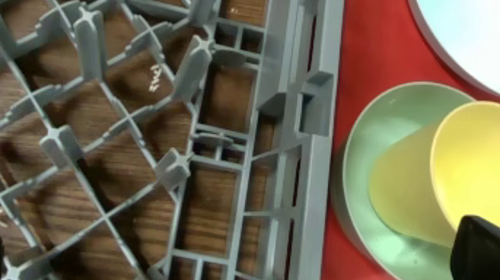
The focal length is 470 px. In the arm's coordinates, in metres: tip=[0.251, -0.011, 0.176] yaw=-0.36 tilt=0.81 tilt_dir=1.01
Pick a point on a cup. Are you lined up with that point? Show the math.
Cup: at (474, 166)
Where the gripper would land, going straight down: (156, 236)
Error right in the image ≈ 0.178 m
Error up in the image ≈ 0.039 m
Image right, in the arm's axes = (cos(yaw), sin(yaw)) = (cos(-0.36), sin(-0.36)) = (0.936, -0.352)
Image up, in the arm's axes = (-sin(yaw), cos(yaw)) = (0.352, 0.936)
Move = error right × image right + error up × image up = 0.178 × (0.936, -0.352) + 0.039 × (0.352, 0.936) = (0.180, -0.026) m
New position = tip + move = (0.251, -0.011) + (0.180, -0.026) = (0.431, -0.037) m
Distance to move = √(0.180² + (-0.026)²) = 0.182 m
Lined up (within 0.02 m)? 0.182 ≥ 0.02, so no
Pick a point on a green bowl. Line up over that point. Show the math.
Green bowl: at (416, 105)
Where the gripper would land, going straight down: (156, 236)
Error right in the image ≈ 0.158 m
Error up in the image ≈ 0.080 m
Image right, in the arm's axes = (cos(yaw), sin(yaw)) = (cos(-0.36), sin(-0.36)) = (0.936, -0.352)
Image up, in the arm's axes = (-sin(yaw), cos(yaw)) = (0.352, 0.936)
Move = error right × image right + error up × image up = 0.158 × (0.936, -0.352) + 0.080 × (0.352, 0.936) = (0.176, 0.019) m
New position = tip + move = (0.251, -0.011) + (0.176, 0.019) = (0.427, 0.008) m
Distance to move = √(0.176² + 0.019²) = 0.177 m
Already lined up (within 0.02 m)? 0.177 ≥ 0.02, so no
